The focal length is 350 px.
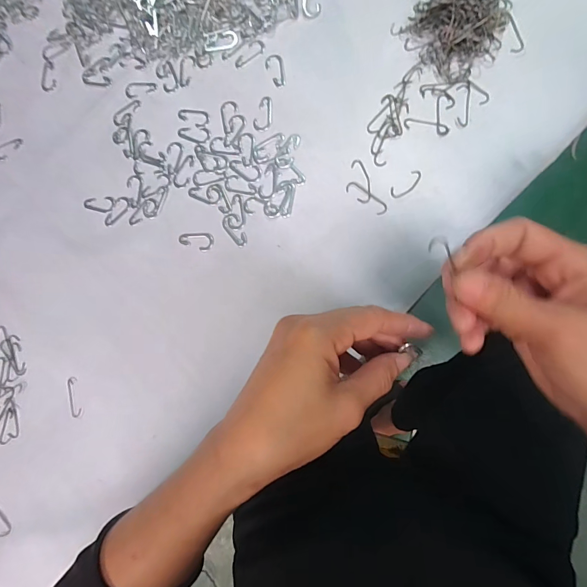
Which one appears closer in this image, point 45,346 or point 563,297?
point 563,297

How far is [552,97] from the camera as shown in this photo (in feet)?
1.060

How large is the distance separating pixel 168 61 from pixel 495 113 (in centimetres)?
34.2

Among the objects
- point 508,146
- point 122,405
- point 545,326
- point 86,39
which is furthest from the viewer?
point 86,39

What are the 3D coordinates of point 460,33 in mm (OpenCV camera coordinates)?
(156, -242, 330)

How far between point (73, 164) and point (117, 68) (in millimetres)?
120

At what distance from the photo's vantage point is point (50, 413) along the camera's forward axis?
0.372 m

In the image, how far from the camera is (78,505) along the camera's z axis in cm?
35.1

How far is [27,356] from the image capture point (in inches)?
15.06

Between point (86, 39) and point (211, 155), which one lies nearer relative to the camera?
point (211, 155)

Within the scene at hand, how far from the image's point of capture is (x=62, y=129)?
15.94 inches

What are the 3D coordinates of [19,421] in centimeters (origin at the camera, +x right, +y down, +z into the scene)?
(-29.0, 13.5, 37.5)

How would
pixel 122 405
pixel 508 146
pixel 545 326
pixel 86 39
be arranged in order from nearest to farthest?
1. pixel 545 326
2. pixel 508 146
3. pixel 122 405
4. pixel 86 39

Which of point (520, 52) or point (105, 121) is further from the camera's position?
point (105, 121)

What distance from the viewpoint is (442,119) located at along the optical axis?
0.337 meters

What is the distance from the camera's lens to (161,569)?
7.41 inches

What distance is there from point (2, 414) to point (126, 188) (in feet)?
0.895

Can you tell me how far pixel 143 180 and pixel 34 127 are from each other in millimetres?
160

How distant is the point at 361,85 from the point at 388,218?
0.458ft

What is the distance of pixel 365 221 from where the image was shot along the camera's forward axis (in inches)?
13.31

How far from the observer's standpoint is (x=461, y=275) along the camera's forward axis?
0.182 m

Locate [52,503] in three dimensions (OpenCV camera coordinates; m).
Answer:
(-0.243, 0.211, 0.357)

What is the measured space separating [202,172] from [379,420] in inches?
24.87
